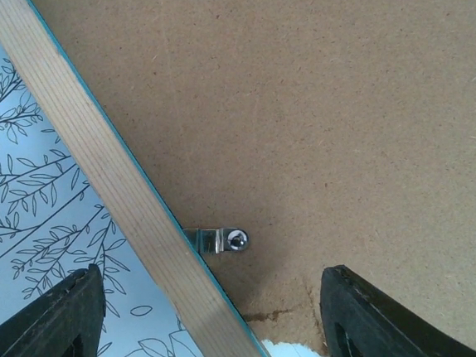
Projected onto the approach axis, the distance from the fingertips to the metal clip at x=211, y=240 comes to 24 millimeters.
